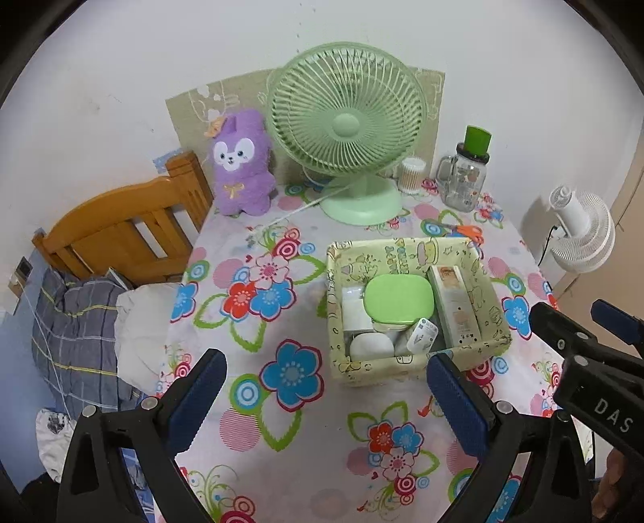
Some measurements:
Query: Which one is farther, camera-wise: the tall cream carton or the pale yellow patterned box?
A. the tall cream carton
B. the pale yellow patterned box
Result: A
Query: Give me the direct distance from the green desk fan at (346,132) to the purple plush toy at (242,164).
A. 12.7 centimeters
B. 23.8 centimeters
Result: B
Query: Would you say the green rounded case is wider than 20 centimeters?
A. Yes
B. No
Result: B
